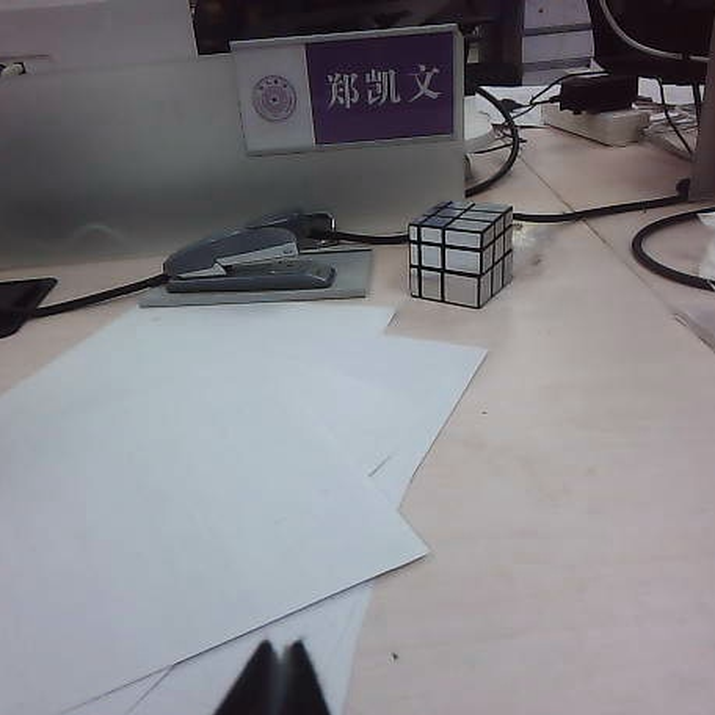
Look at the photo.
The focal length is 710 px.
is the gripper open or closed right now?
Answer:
almost closed
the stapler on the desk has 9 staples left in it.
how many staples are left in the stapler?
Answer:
there are 9 staples left in it.
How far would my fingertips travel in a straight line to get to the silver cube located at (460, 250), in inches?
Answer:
16.9 in.
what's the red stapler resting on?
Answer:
the stapler is actually grey, and it's resting on a flat grey slab.
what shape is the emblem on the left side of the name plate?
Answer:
circular
